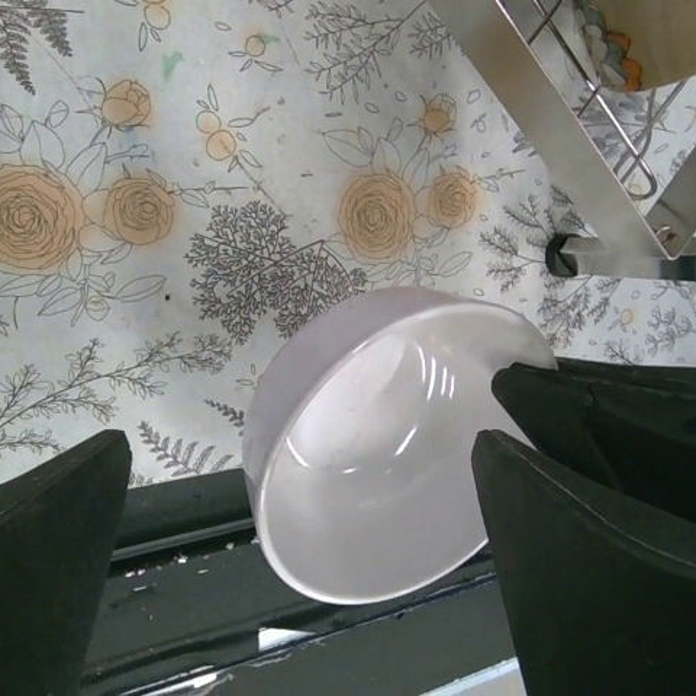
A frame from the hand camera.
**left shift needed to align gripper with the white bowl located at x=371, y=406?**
no

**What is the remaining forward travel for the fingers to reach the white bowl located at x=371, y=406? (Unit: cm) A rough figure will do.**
5

